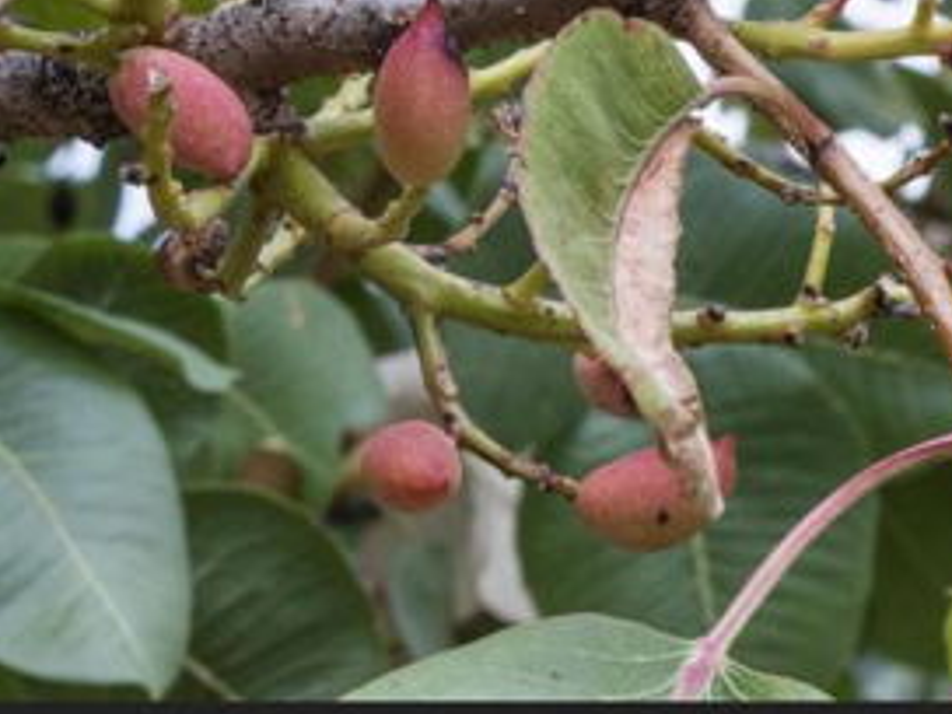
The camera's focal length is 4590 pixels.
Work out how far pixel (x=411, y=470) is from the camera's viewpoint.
Looks like 21.8 in.
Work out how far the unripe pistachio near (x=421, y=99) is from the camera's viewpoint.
Looks like 19.7 in.
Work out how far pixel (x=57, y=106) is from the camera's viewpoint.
Looks like 21.0 in.
